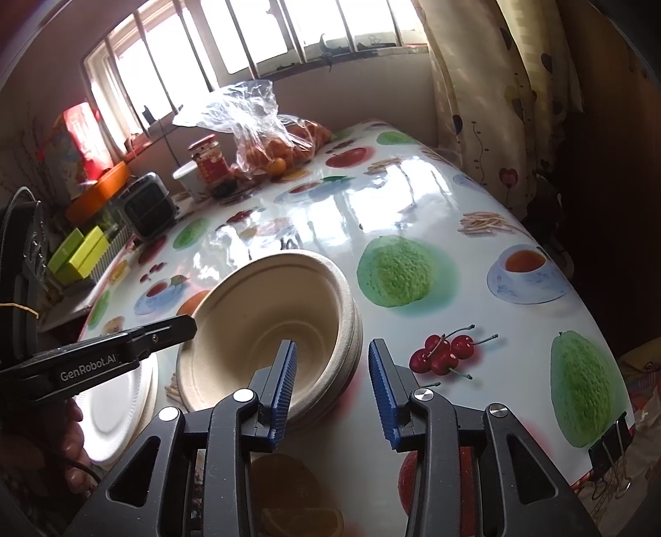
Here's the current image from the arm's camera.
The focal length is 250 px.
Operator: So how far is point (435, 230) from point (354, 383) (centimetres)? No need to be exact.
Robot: 17 centimetres
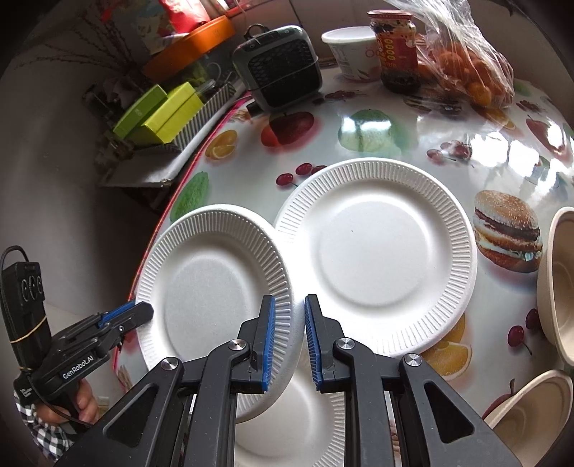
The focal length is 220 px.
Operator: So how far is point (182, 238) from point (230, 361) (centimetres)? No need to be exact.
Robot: 14 centimetres
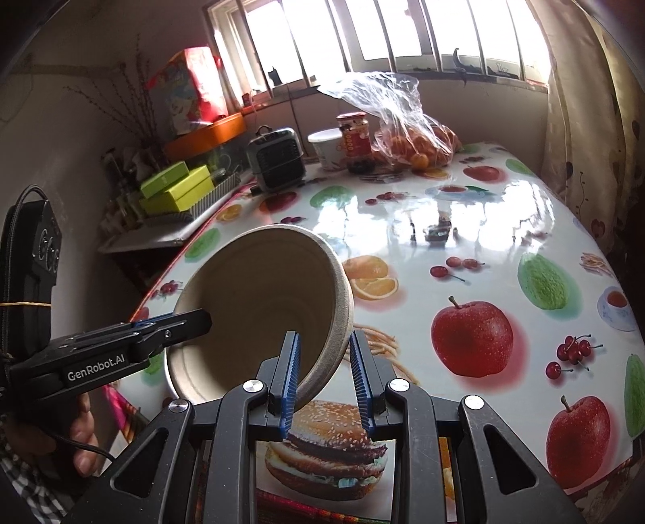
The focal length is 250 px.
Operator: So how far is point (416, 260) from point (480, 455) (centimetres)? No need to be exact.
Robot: 26 centimetres
